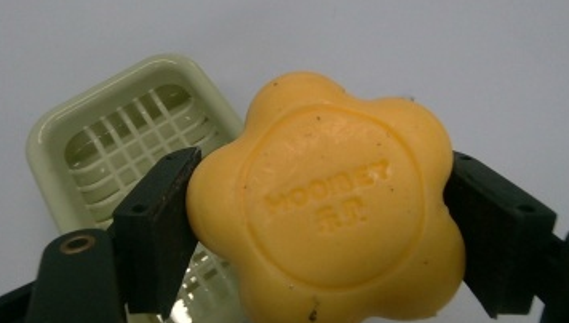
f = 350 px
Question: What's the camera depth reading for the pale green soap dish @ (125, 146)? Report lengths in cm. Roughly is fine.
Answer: 16

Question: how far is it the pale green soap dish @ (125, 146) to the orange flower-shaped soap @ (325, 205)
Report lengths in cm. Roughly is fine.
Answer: 13

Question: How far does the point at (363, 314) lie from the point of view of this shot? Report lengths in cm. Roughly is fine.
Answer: 7

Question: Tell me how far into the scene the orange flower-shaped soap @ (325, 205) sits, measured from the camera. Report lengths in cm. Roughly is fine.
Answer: 7

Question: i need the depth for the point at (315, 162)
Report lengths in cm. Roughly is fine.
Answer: 7

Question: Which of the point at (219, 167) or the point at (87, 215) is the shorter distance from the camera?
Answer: point at (219, 167)

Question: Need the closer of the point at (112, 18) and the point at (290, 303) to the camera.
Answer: point at (290, 303)

